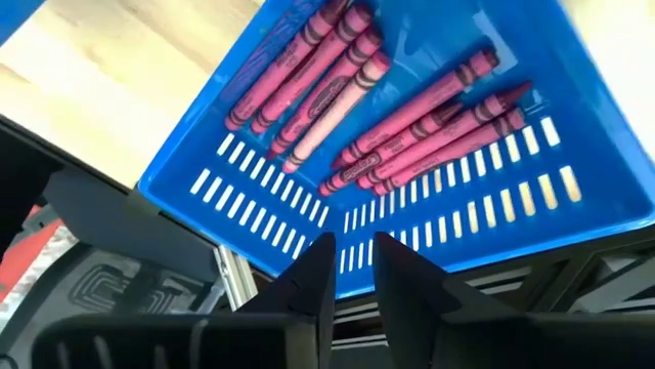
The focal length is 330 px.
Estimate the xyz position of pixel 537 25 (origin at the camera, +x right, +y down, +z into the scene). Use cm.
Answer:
(7.1, -5.4, 11.0)

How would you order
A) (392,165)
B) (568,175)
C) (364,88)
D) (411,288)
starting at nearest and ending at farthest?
1. (411,288)
2. (568,175)
3. (364,88)
4. (392,165)

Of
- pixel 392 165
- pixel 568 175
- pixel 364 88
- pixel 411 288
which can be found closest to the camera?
pixel 411 288

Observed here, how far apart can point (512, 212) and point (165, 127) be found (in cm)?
18.6

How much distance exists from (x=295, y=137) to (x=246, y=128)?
0.094 feet

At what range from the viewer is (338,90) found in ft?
0.467

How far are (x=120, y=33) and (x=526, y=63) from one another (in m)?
0.175

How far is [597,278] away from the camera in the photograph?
163 mm

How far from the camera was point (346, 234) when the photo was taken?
19.4 cm

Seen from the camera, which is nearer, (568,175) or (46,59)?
(568,175)

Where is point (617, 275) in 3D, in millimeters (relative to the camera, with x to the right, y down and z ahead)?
(141, 42, 157)

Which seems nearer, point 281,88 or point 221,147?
point 281,88

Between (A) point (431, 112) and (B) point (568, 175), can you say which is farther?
(A) point (431, 112)

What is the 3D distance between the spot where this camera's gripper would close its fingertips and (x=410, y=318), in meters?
0.035

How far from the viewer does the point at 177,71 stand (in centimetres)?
16.3

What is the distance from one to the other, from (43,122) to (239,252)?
0.582 ft

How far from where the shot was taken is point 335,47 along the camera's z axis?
5.04 inches

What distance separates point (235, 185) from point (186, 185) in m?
0.025

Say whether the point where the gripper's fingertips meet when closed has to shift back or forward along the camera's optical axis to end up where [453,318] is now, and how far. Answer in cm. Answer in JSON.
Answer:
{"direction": "back", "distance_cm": 5.1}

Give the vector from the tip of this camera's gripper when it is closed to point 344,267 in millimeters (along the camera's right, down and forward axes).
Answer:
(0, 25, 72)

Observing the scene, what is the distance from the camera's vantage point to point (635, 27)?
106mm

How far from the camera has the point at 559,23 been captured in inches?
2.53

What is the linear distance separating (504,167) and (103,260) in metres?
1.152

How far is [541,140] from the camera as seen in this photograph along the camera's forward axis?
0.410 feet

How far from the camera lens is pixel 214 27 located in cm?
14.1

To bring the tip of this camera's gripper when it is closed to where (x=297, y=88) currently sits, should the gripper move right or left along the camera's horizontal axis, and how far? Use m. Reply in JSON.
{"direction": "left", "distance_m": 0.022}

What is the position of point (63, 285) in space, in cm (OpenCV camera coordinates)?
(-72.8, 27.3, 91.3)
